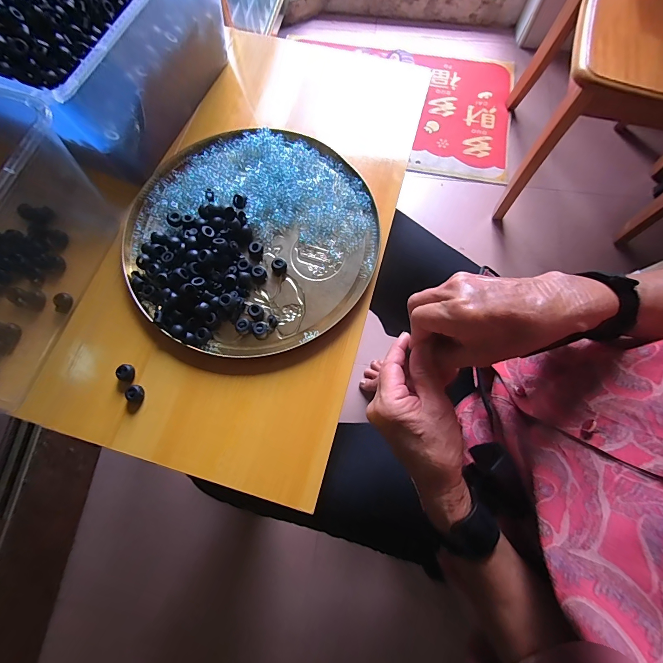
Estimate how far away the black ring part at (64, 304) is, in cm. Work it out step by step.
Endpoints: (63, 292), (63, 314)
True size ≈ 2.5 cm
Apparent size = 314 - 292 = 22 px
Focal length ≈ 340 px
Depth = focal length · true size / apparent size = 340 · 2.5 / 22 = 38.6 cm
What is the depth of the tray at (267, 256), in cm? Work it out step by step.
Endpoints: (122, 243), (380, 243)
True size ≈ 30.4 cm
Apparent size = 380 - 122 = 258 px
Depth = focal length · true size / apparent size = 340 · 30.4 / 258 = 40.1 cm
